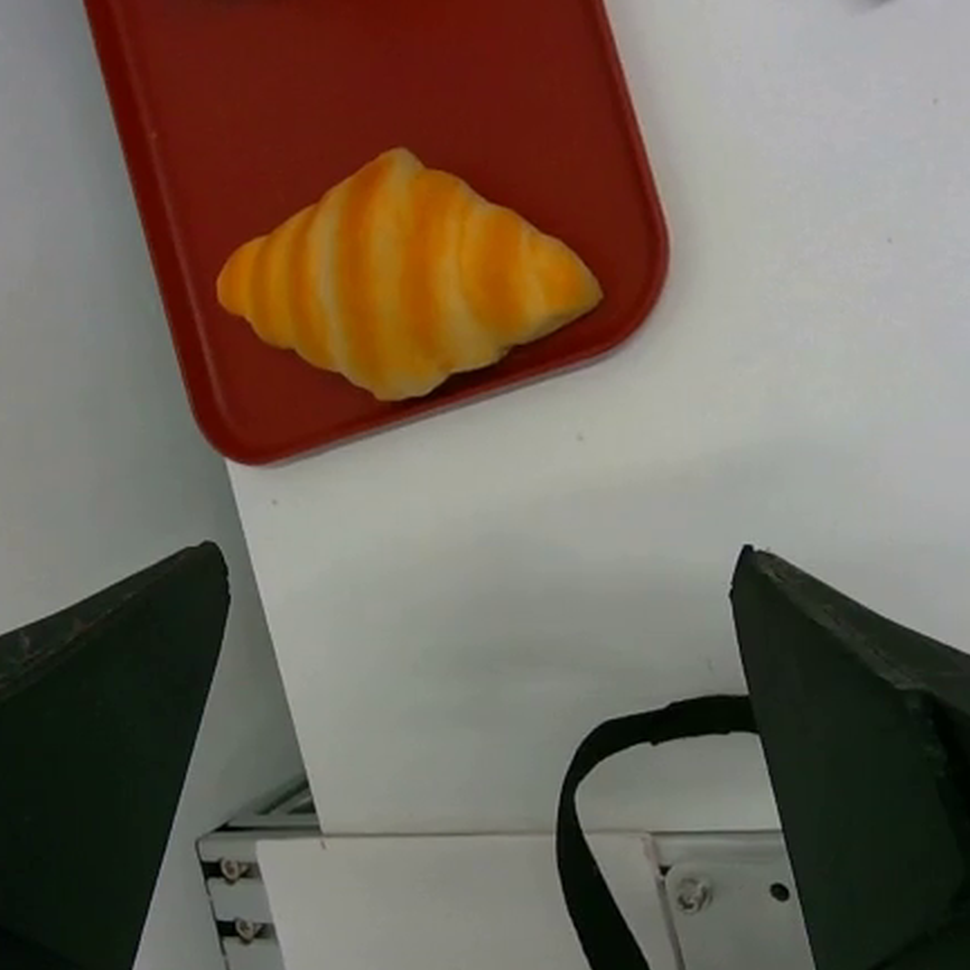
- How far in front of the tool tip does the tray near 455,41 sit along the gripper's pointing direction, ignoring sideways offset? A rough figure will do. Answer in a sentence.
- Ignoring sideways offset, the tray near 455,41 is ahead of the fingertips along the gripper's axis by 9 in.
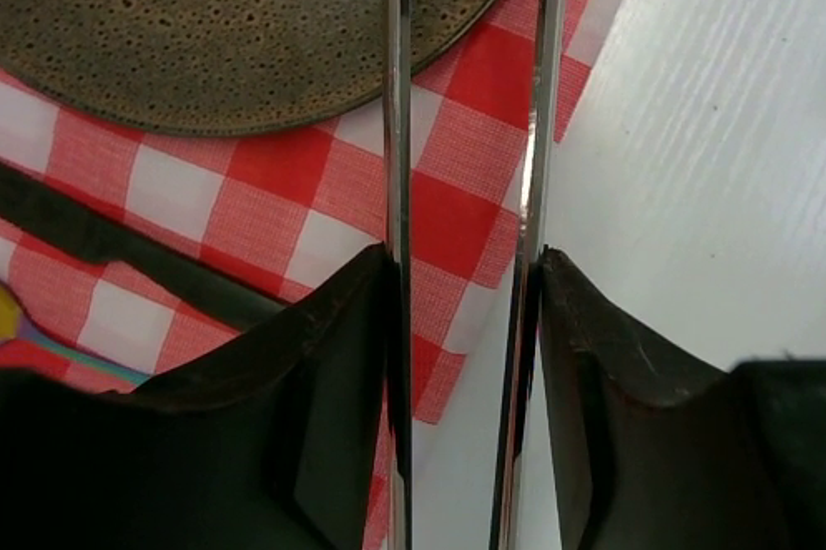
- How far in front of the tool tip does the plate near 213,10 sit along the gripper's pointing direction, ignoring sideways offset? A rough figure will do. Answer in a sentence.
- Ignoring sideways offset, the plate near 213,10 is ahead of the fingertips along the gripper's axis by 4 in.
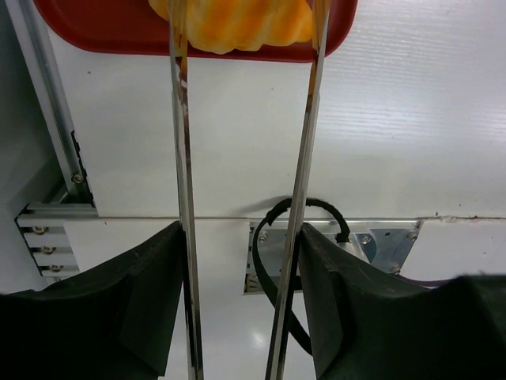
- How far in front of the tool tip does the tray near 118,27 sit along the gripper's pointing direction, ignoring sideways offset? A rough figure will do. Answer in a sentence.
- Ignoring sideways offset, the tray near 118,27 is ahead of the fingertips along the gripper's axis by 6 in.
